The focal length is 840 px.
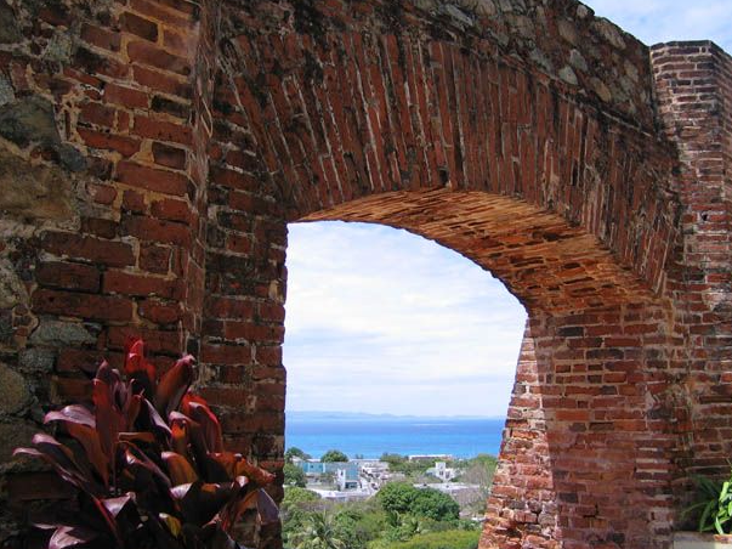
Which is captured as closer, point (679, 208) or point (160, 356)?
point (160, 356)

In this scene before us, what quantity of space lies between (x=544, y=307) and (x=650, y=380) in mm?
1058

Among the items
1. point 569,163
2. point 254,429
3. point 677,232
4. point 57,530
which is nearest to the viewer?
point 57,530

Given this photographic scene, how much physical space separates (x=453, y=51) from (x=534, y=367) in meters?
3.00

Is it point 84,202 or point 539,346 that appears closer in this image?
point 84,202

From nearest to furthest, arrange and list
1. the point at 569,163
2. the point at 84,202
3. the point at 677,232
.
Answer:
the point at 84,202
the point at 569,163
the point at 677,232

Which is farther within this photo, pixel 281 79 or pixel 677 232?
pixel 677 232

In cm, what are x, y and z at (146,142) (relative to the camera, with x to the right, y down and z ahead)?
(-80, -48, 307)

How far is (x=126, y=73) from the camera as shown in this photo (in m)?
3.07

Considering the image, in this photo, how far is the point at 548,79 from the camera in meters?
5.52

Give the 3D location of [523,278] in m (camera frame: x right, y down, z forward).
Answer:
(1.25, 0.03, 6.59)

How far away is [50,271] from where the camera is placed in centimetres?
279

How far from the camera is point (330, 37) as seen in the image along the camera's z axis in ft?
13.9

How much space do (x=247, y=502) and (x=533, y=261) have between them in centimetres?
425

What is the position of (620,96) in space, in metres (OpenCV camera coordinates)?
(1.94, -1.35, 6.28)

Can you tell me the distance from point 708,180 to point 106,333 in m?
5.36

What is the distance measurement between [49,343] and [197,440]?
2.23 feet

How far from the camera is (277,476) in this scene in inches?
148

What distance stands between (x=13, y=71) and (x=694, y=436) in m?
5.36

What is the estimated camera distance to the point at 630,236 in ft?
19.9

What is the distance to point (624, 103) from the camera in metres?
6.30

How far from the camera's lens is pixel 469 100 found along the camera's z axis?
488cm

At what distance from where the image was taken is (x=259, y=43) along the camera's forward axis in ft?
12.9
